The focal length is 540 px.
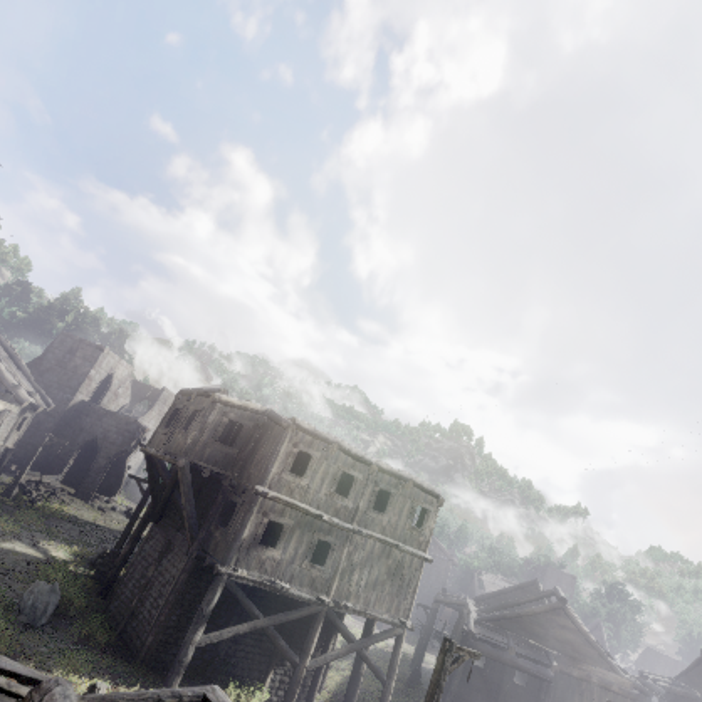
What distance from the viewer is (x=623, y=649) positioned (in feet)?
253

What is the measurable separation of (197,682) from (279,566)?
4504 millimetres

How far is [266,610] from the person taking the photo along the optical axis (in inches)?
900

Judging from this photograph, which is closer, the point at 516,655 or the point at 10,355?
the point at 516,655

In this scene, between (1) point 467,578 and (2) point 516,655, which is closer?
(2) point 516,655

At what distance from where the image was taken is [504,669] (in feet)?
95.9

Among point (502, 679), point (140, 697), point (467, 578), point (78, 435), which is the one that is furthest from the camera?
point (467, 578)

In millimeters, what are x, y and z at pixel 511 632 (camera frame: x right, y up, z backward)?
(9213, -15844, -30194)

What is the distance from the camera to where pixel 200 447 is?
21.9 metres

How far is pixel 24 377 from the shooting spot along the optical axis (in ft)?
125

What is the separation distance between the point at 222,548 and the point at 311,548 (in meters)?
3.40

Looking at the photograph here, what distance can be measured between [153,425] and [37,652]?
46.8 metres

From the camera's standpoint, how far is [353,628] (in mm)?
45046

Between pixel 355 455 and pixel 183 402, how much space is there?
8095mm

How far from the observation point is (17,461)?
1780 inches

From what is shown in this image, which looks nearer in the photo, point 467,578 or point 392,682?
point 392,682

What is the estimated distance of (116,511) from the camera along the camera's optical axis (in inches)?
1780

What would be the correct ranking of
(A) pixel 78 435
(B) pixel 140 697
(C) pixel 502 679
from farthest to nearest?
(A) pixel 78 435, (C) pixel 502 679, (B) pixel 140 697

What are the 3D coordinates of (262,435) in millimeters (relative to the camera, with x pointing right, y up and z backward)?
(-3434, -3467, -22813)

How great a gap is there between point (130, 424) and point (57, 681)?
42108 mm

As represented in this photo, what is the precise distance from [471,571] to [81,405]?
152ft

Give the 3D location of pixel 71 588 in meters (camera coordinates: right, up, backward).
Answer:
(-11.19, -9.69, -24.00)

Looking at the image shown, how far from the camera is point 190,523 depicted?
70.6ft
